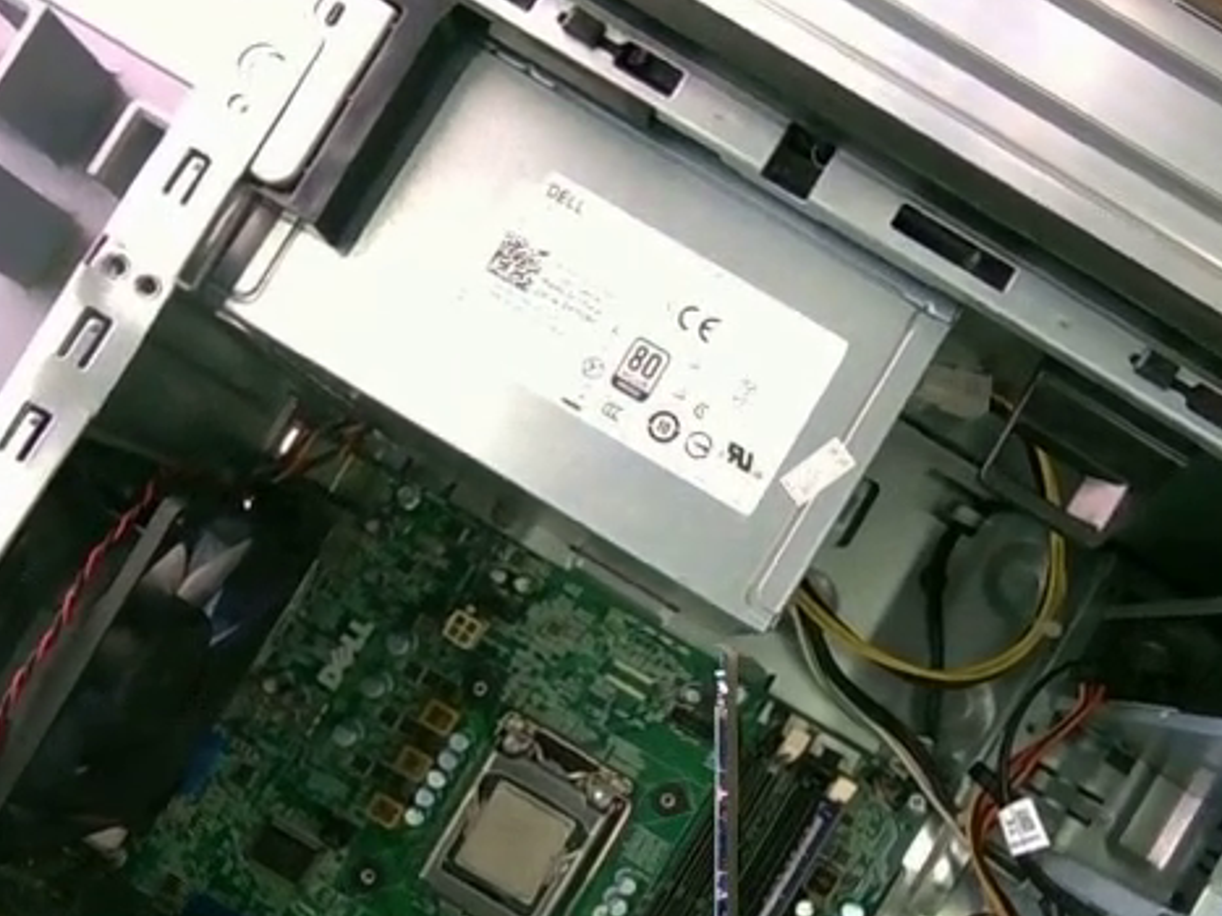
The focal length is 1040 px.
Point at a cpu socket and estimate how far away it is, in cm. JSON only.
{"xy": [540, 815], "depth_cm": 35.0}
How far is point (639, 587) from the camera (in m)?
0.352
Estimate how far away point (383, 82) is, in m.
0.208
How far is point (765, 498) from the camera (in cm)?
21.7
